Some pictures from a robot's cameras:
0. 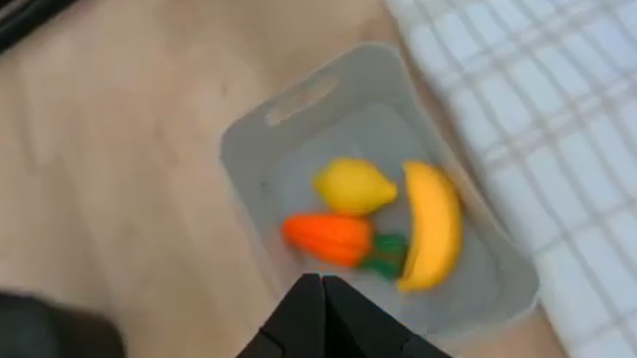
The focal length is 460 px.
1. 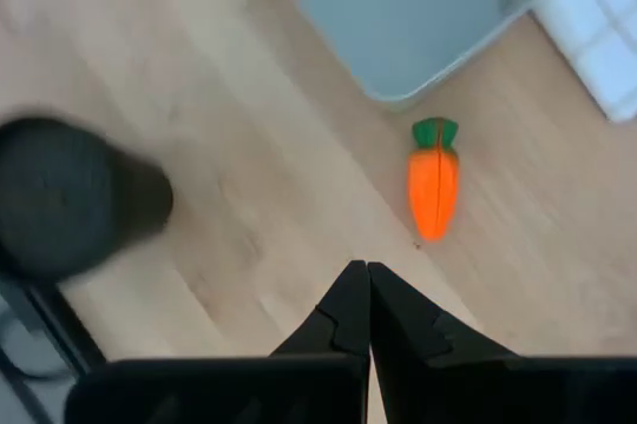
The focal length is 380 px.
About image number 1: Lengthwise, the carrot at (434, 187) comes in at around 9 centimeters.
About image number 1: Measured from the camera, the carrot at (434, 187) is 28 centimeters away.
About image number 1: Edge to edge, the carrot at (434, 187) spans 4 centimeters.
